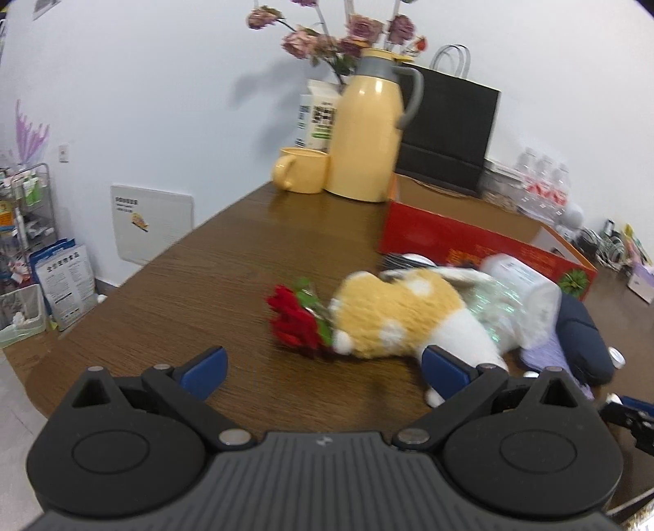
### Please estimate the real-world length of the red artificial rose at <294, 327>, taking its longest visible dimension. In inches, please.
~1.8 inches.

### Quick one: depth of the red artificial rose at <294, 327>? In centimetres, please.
~19.1 centimetres.

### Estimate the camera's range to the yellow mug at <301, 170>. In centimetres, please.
~54.8 centimetres.

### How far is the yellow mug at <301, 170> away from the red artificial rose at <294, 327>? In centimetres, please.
~42.3 centimetres.

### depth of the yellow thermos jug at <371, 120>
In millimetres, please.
~511 millimetres.

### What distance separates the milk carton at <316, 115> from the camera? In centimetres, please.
~59.4 centimetres.

